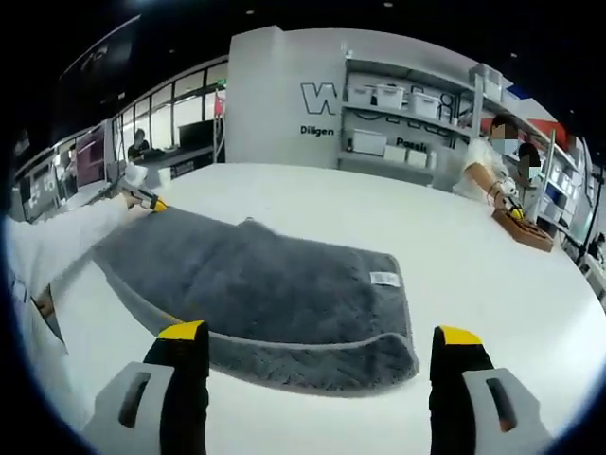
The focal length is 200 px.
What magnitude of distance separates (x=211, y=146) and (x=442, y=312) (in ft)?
10.212

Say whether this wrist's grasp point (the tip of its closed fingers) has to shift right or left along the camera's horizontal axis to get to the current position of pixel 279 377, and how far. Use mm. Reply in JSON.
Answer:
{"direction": "left", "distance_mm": 47}

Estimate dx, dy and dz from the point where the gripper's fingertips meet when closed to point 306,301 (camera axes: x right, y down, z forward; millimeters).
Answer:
(-22, 35, 140)

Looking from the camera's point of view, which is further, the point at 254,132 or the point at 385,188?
the point at 254,132

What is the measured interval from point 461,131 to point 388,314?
2.210m

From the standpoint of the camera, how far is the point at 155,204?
477 millimetres

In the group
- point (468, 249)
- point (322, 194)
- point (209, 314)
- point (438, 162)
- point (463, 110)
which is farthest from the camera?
point (463, 110)

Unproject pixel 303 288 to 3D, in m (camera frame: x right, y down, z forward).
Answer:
(-0.015, 0.077, 0.289)

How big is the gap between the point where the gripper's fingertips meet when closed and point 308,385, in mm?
110

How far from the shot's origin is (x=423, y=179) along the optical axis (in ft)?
7.599

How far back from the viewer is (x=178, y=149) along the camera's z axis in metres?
2.291

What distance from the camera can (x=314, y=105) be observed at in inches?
88.28

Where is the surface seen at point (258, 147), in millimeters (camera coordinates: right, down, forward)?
(-804, -1289, 2608)

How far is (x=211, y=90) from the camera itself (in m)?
2.694

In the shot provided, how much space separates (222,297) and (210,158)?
9.485 ft

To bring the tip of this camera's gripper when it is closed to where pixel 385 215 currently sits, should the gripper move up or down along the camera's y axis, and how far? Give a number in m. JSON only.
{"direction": "up", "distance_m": 0.117}

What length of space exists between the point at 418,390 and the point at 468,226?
62.7 cm

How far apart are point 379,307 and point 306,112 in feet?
8.878

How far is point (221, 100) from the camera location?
2.099m

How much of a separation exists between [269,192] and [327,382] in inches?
23.87

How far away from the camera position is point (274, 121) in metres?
2.414

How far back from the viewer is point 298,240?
0.403 m

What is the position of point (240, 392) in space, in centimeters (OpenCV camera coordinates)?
(-7.8, 16.4, 15.2)

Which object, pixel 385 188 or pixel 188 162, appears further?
pixel 188 162

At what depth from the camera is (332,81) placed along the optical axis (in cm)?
202.3

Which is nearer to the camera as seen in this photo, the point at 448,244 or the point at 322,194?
the point at 448,244

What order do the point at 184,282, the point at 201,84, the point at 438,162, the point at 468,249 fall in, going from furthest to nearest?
1. the point at 201,84
2. the point at 438,162
3. the point at 468,249
4. the point at 184,282
